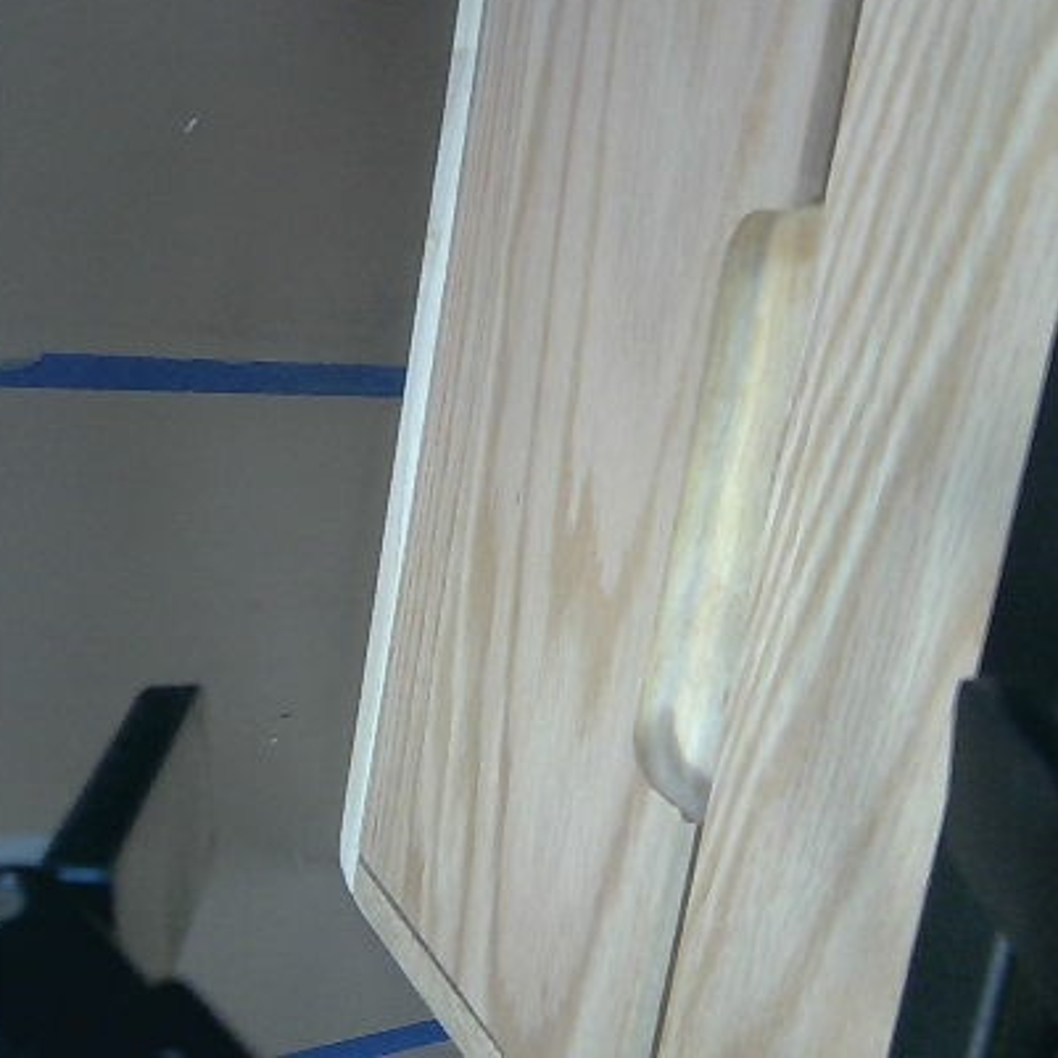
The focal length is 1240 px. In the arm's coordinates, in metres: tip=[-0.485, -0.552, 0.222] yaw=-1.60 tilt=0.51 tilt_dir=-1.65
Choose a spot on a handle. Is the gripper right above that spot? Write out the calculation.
Handle: at (763, 307)
Going straight down, the gripper lands at: (163, 405)
Gap right in the image ≈ 0.084 m
Gap up in the image ≈ 0.038 m
Image right, in the arm's axes = (cos(yaw), sin(yaw)) = (cos(-1.60), sin(-1.60)) = (-0.029, -1.000)
Image up, in the arm's axes = (-sin(yaw), cos(yaw)) = (1.000, -0.029)
Move = gap right × image right + gap up × image up = 0.084 × (-0.029, -1.000) + 0.038 × (1.000, -0.029) = (0.036, -0.085) m
New position = tip + move = (-0.485, -0.552) + (0.036, -0.085) = (-0.449, -0.637) m
Distance to move = √(0.036² + (-0.085)²) = 0.092 m
Lined up (within 0.02 m)? 0.092 ≥ 0.02, so no
